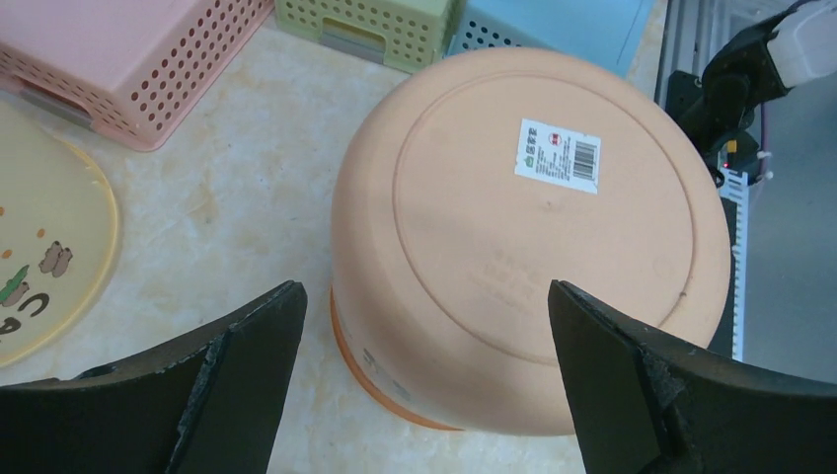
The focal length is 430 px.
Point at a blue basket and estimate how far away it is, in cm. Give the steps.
Location: (594, 29)
Endpoints: (453, 38), (641, 38)
Apparent size = 641 - 453 = 188 px
Actual size: about 21.2 cm
Depth = focal length * actual size / apparent size = 430 * 21.2 / 188 = 48.5 cm
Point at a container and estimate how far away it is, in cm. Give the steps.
Location: (524, 180)
Endpoints: (332, 241), (728, 241)
Apparent size = 728 - 332 = 396 px
Actual size: about 19.4 cm
Depth = focal length * actual size / apparent size = 430 * 19.4 / 396 = 21.1 cm
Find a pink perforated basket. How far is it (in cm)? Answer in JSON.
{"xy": [120, 59], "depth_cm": 38.1}
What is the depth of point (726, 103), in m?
0.438
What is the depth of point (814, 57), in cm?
37.3
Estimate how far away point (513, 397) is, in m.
0.173
